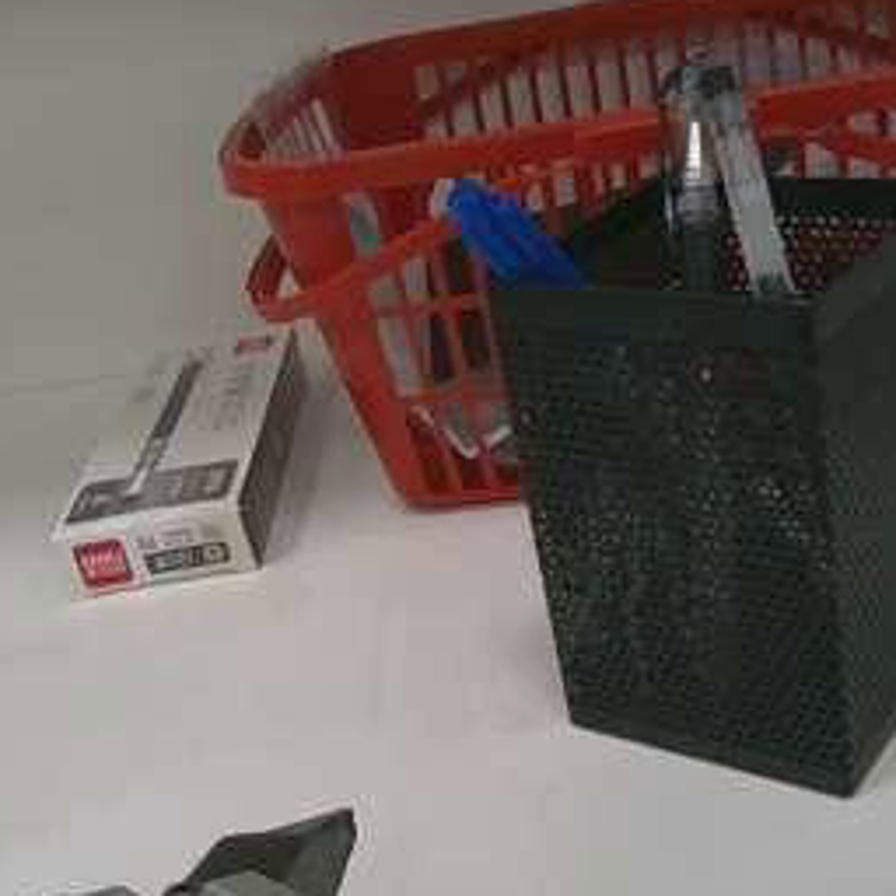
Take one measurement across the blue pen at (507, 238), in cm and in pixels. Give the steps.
Real size: about 2.6 cm
Edges: (460, 179), (545, 286)
Apparent size = sqrt((545 - 460)^2 + (286 - 179)^2) = 137 px
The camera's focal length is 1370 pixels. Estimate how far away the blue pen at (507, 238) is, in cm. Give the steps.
Distance = focal length * real size / apparent size = 1370 * 2.6 / 137 = 26.0 cm
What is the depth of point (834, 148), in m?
0.34
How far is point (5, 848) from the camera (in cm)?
31.1
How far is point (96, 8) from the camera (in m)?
0.50
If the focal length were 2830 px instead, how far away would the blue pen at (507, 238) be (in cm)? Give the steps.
Distance = focal length * real size / apparent size = 2830 * 2.6 / 137 = 53.7 cm
